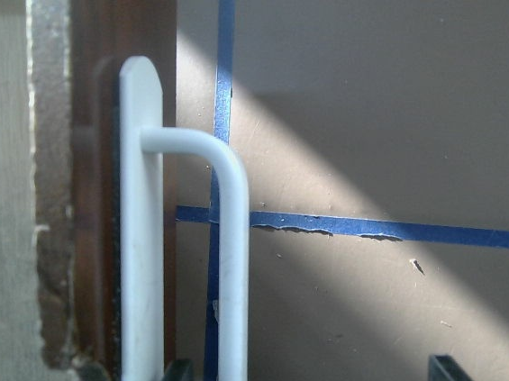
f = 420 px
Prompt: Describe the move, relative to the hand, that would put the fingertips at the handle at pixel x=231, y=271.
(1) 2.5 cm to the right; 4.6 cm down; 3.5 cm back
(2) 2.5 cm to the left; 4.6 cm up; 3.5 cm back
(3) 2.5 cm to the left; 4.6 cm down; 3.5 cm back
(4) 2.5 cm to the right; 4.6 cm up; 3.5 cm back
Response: (2)

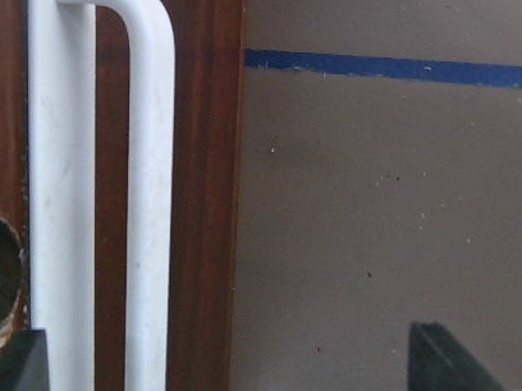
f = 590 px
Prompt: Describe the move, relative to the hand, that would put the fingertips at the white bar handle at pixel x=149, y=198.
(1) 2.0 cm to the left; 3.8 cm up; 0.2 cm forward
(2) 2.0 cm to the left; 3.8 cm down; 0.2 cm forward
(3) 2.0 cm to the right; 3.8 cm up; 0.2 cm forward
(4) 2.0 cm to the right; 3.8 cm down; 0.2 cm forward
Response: (1)

